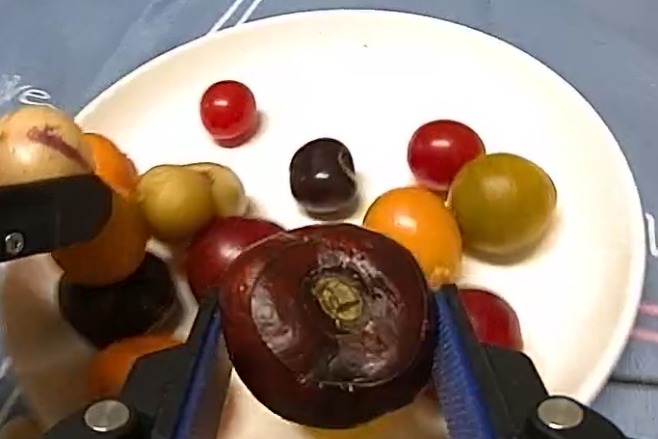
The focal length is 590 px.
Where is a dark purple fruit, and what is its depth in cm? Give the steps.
Location: (328, 325)
Endpoints: (313, 224), (344, 429)
Size in pixels = sqrt((344 - 313)^2 + (429 - 224)^2) = 207 px
Real size ≈ 3.9 cm
Depth = focal length * real size / size in pixels = 590 * 3.9 / 207 = 11.1 cm
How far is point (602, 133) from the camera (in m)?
0.23
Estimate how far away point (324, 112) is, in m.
0.30
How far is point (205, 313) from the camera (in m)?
0.10
